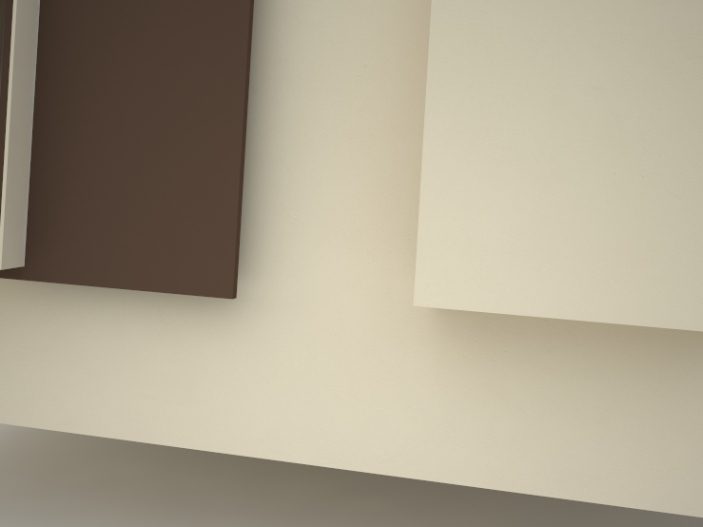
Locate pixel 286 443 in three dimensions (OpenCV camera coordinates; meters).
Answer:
(-0.24, 0.66, 3.16)

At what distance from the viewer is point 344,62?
3017 millimetres

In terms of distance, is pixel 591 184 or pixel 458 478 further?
pixel 458 478

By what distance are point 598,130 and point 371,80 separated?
0.86 metres

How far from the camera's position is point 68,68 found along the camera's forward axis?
124 inches

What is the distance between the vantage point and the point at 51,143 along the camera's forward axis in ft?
10.4

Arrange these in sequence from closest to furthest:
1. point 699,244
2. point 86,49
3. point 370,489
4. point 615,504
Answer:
point 699,244, point 615,504, point 86,49, point 370,489

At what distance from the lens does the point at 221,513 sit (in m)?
4.56

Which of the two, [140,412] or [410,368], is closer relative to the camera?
[410,368]

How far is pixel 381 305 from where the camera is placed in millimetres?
3041

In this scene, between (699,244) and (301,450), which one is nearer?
(699,244)

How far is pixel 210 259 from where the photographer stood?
3050mm

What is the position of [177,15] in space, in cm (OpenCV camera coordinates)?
(-63, -90, 302)

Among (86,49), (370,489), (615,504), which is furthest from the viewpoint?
(370,489)

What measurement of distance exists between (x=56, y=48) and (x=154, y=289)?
99 cm

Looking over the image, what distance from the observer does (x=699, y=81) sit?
247cm

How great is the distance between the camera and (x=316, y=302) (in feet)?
10.2

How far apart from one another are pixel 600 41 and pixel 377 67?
815 millimetres

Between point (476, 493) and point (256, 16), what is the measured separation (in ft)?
10.5

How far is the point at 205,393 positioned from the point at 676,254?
5.77 feet

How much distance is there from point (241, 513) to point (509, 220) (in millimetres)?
2647

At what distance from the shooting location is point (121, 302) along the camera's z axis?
329 centimetres

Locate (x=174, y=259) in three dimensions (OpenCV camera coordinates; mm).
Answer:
(-642, -17, 3084)
